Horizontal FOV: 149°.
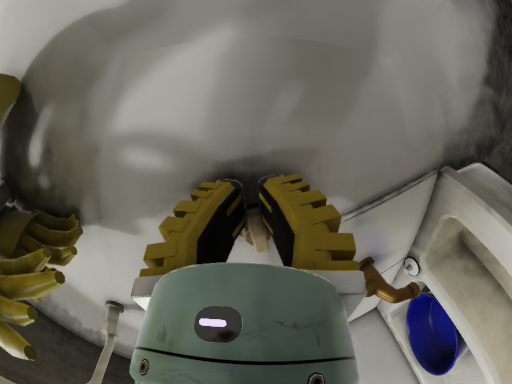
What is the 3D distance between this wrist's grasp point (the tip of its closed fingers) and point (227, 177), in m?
0.03

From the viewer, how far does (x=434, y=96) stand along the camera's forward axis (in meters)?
0.13

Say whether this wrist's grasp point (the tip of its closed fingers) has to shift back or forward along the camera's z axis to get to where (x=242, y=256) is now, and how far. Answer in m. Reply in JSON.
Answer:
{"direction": "forward", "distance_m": 0.055}

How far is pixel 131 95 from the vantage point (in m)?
0.09

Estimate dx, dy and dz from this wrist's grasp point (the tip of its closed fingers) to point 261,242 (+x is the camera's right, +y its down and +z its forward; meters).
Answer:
(0.006, 0.024, 0.012)

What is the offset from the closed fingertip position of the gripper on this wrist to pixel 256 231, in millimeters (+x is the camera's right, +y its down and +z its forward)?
(3, 15, 6)

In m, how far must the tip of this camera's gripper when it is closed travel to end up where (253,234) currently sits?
0.02

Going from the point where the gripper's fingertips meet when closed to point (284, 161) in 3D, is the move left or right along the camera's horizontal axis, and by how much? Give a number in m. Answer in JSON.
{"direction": "right", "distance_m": 0.022}

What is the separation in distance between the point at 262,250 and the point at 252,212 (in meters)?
0.03

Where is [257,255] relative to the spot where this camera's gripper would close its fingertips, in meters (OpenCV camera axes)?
(0.004, 0.049, 0.059)

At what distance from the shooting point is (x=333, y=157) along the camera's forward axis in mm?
139

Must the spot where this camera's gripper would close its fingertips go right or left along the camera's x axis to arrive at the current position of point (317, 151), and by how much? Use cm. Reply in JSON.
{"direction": "right", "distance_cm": 4.6}

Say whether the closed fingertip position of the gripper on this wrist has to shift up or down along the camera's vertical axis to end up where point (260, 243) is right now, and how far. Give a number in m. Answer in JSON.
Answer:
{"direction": "down", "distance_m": 0.025}

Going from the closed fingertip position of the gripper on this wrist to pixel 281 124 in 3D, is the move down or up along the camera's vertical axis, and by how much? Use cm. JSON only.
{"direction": "up", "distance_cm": 5.2}

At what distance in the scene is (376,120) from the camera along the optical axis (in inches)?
5.09

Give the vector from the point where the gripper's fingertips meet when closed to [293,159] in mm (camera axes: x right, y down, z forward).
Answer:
(28, -32, 14)

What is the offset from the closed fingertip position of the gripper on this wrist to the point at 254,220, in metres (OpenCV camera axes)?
(0.001, 0.007, 0.000)

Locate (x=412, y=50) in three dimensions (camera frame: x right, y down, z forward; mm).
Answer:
(134, -121, 99)
